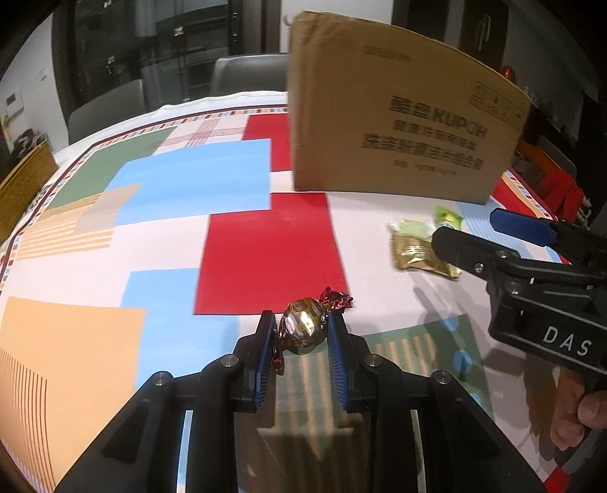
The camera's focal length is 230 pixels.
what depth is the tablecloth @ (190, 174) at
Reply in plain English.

215 millimetres.

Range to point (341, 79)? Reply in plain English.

Its depth is about 116 millimetres.

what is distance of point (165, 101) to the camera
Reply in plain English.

Close to 1047 millimetres.

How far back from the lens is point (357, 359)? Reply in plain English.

About 77 millimetres from the camera.

